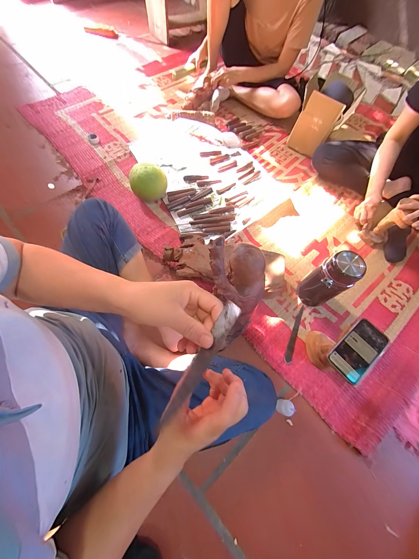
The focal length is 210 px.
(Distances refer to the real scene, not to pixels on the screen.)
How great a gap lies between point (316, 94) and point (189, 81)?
0.76m

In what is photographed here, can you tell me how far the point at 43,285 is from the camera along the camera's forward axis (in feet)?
0.94

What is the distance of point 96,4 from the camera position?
5.125ft

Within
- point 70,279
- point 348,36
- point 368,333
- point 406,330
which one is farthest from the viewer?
point 348,36

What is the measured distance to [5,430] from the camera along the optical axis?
0.18 meters

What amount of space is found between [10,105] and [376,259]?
1.75 metres

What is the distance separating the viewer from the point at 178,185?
0.89m

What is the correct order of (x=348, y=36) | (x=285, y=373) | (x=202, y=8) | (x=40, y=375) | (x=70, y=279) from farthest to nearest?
1. (x=202, y=8)
2. (x=348, y=36)
3. (x=285, y=373)
4. (x=70, y=279)
5. (x=40, y=375)

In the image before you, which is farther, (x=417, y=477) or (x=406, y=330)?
(x=406, y=330)

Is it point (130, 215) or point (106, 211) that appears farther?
point (130, 215)

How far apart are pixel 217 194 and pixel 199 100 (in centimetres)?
59.1

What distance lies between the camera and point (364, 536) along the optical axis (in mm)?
471

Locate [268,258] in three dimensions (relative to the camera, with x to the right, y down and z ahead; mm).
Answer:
(186, -65, 665)

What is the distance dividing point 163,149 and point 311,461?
121.9cm

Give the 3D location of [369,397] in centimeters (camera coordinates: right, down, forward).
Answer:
(44.8, 33.0, 59.3)

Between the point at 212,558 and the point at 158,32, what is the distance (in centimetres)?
229.5

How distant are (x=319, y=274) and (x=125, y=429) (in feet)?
1.93

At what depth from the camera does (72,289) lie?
273 mm

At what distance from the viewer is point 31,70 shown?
111.8 cm

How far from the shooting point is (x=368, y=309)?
2.326 ft

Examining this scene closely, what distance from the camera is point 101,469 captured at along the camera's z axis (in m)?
0.32

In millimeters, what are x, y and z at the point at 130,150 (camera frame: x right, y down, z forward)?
(-353, -579, 952)

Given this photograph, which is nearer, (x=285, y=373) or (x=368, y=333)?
(x=368, y=333)
